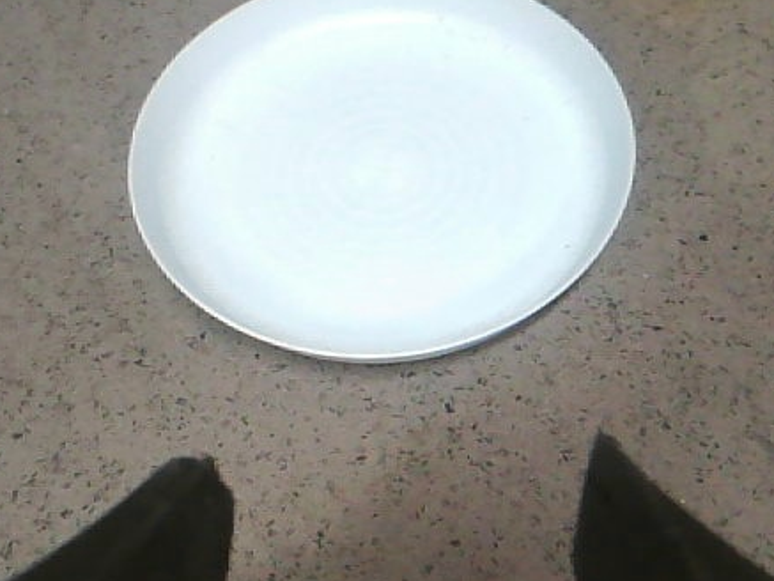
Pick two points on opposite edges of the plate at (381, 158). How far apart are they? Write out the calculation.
Real span ≈ 18.3 cm
Opposite edges: (128, 164), (634, 164)
Apparent span = 634 − 128 = 506 px
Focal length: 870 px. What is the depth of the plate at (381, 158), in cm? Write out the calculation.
Depth = focal length × real span / apparent span = 870 × 18.3 / 506 = 31.5 cm
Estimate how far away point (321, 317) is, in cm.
29.9
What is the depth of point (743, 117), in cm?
34.0
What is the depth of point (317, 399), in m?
0.29
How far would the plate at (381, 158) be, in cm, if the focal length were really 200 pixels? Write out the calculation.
Depth = focal length × real span / apparent span = 200 × 18.3 / 506 = 7.2 cm
